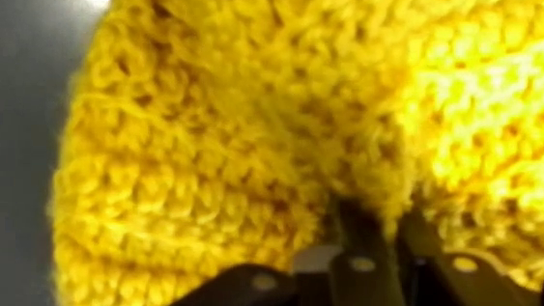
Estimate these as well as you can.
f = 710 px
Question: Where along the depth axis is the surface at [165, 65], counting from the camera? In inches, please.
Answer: About 6.3 in from the camera.

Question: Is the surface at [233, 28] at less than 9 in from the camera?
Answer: yes

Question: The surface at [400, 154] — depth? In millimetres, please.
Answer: 147 mm.

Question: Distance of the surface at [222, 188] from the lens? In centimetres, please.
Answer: It's 16.2 cm away.

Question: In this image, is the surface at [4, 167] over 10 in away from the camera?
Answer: no

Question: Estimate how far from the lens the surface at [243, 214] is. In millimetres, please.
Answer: That's 162 mm.

